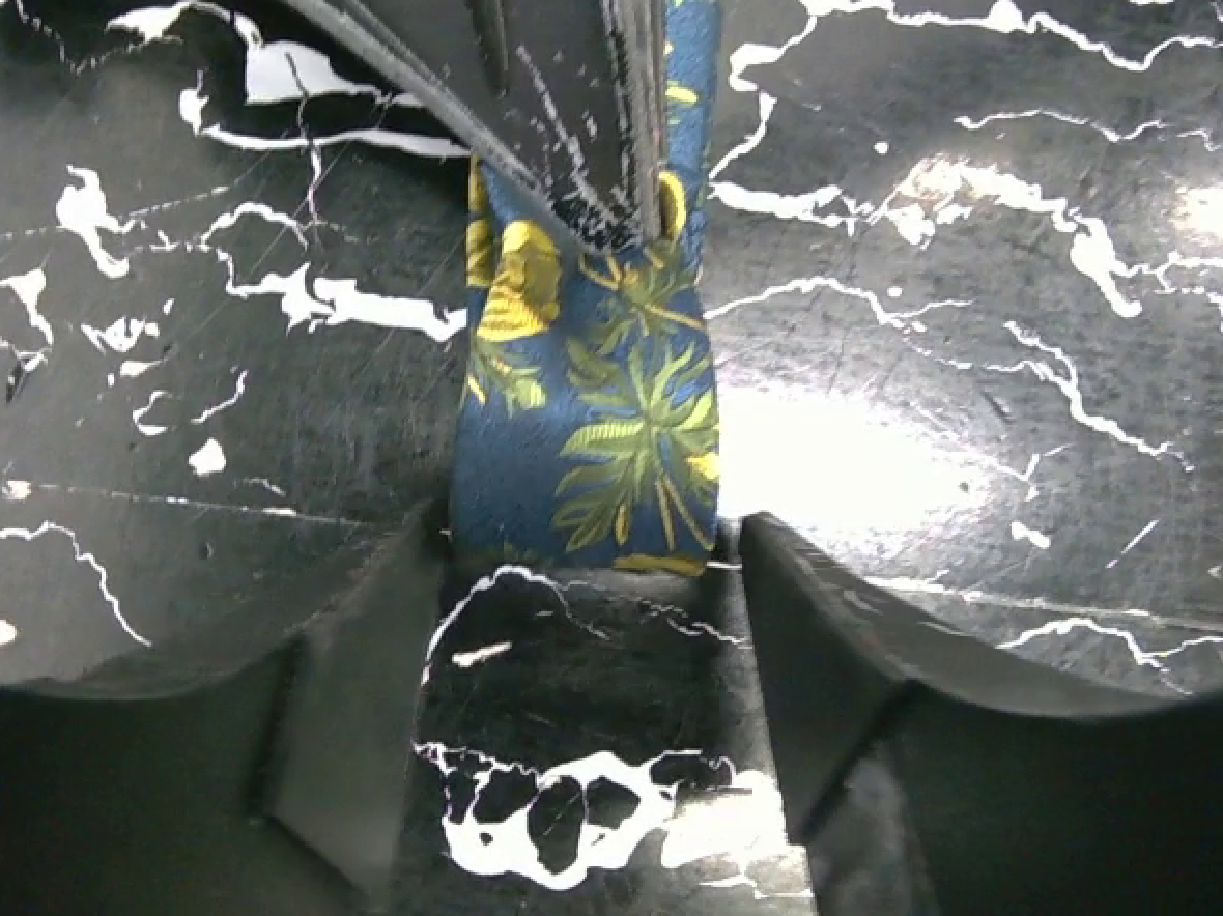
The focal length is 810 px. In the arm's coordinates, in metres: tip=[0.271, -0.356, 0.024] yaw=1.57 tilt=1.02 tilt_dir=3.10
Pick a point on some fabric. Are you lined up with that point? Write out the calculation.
Fabric: at (587, 440)
Where the gripper would land if lowered vertically: (595, 531)
Error right in the image ≈ -0.003 m
Error up in the image ≈ 0.012 m
Image right, in the arm's axes = (cos(yaw), sin(yaw)) = (cos(1.57), sin(1.57)) = (0.001, 1.000)
Image up, in the arm's axes = (-sin(yaw), cos(yaw)) = (-1.000, 0.001)
Move = error right · image right + error up · image up = -0.003 · (0.001, 1.000) + 0.012 · (-1.000, 0.001) = (-0.012, -0.003) m
Goal = tip + move = (0.271, -0.356) + (-0.012, -0.003) = (0.259, -0.359) m
Distance to move = √((-0.012)² + (-0.003)²) = 0.012 m
Lined up (within 0.02 m)? 0.012 < 0.02, so yes
